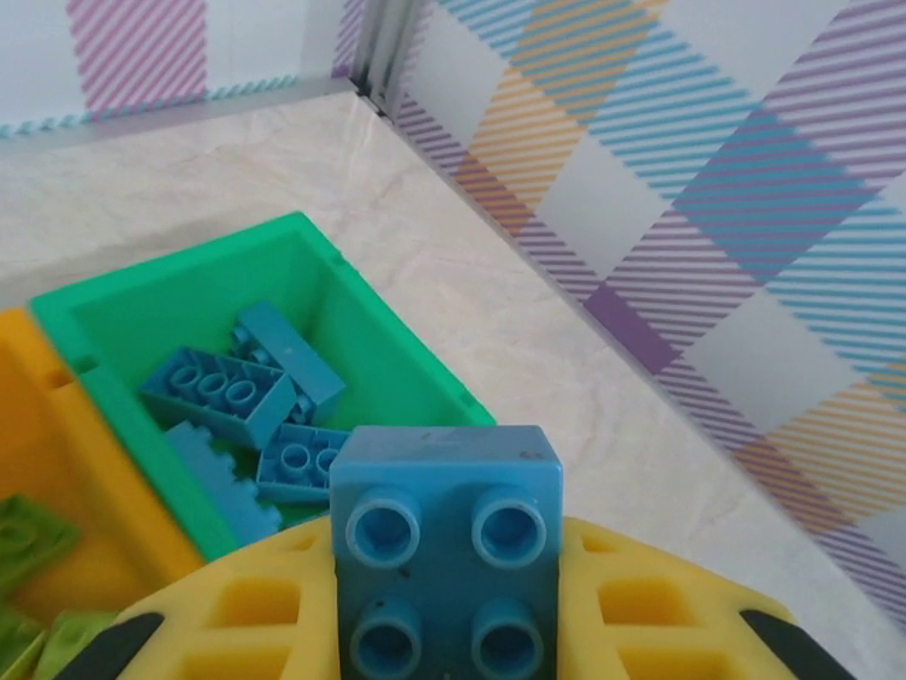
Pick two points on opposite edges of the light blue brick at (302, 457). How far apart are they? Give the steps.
Actual size: about 3.4 cm
Endpoints: (295, 501), (307, 427)
Size in the image = sqrt((307 - 295)^2 + (501 - 427)^2) = 75 px
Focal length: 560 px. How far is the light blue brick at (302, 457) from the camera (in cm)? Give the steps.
Distance = focal length * actual size / size in the image = 560 * 3.4 / 75 = 25.4 cm
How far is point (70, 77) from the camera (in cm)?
35.2
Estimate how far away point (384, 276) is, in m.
0.37
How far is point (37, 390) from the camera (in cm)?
19.0
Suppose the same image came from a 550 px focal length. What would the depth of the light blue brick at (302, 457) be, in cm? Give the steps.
Distance = focal length * actual size / size in the image = 550 * 3.4 / 75 = 24.9 cm
